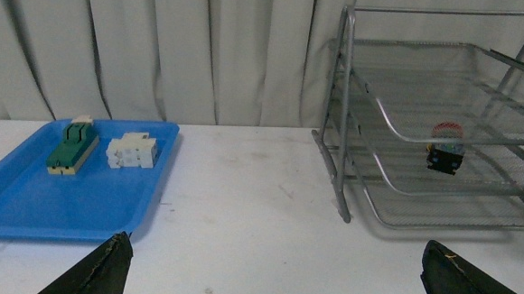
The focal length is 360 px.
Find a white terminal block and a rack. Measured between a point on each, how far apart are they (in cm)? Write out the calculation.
White terminal block: at (132, 151), depth: about 60.6 cm
Rack: at (344, 120), depth: about 50.1 cm
Offset across the image: about 32.9 cm
Depth offset = 60.6 - 50.1 = 10.5 cm
Distance = sqrt(offset across the image^2 + depth offset^2) = sqrt(32.9^2 + 10.5^2) = 34.5 cm
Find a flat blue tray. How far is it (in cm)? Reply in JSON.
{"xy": [4, 201], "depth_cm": 52.8}
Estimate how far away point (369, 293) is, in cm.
40.0
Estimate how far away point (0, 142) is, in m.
0.675
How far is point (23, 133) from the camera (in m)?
0.705
